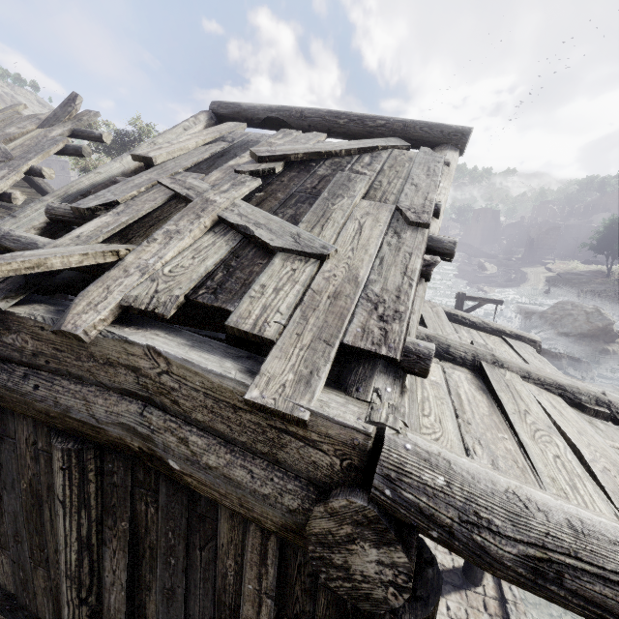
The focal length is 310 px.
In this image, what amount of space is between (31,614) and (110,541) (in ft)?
5.98

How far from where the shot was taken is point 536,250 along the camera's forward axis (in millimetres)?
56375

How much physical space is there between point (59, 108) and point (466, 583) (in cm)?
1329

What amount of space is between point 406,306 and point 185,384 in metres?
1.58

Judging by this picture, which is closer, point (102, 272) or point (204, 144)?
point (102, 272)

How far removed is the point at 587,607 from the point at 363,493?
996 mm

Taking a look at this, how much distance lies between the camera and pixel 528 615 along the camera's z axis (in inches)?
274

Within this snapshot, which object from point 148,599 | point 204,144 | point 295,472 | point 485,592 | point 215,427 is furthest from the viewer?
point 485,592

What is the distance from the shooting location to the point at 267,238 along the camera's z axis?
106 inches

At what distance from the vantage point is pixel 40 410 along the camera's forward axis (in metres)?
2.25

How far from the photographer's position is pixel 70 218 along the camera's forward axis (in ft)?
11.0

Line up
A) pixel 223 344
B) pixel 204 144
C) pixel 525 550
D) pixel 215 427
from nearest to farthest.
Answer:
1. pixel 525 550
2. pixel 215 427
3. pixel 223 344
4. pixel 204 144

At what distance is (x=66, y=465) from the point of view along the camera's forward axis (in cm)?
222

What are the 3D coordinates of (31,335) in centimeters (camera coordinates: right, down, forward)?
(-204, 19, 227)

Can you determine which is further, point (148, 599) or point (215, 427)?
point (148, 599)

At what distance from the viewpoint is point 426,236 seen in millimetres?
2912

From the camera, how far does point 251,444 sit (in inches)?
71.3

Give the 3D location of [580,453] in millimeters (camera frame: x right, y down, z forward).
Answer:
(1928, 1021, 2199)

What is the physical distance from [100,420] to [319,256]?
196cm

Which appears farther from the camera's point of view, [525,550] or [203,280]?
[203,280]

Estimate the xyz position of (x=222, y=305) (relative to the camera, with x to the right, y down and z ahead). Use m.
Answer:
(-0.62, -0.03, 2.22)

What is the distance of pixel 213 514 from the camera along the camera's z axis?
205 cm

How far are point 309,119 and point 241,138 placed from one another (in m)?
1.46
